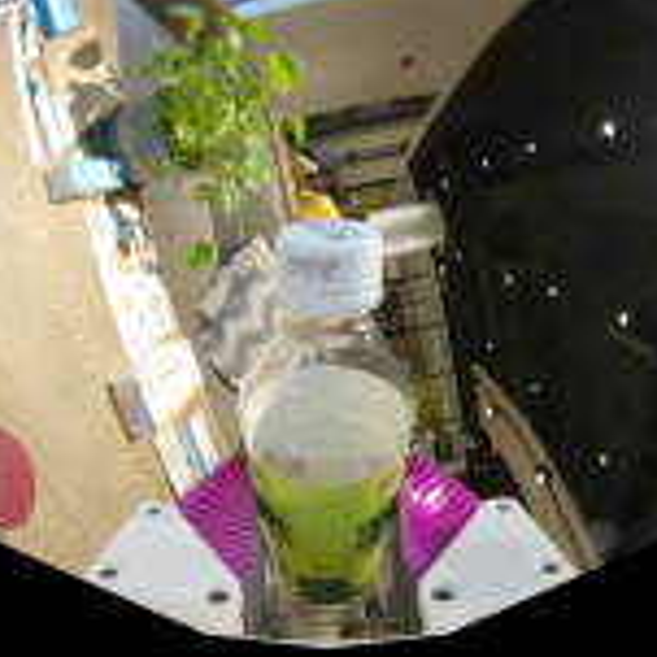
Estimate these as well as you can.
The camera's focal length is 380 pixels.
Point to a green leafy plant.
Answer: (x=224, y=102)
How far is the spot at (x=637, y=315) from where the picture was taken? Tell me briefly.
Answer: About 2.17 m from the camera.
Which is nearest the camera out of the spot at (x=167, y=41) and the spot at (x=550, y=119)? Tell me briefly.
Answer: Pretty sure it's the spot at (x=167, y=41).
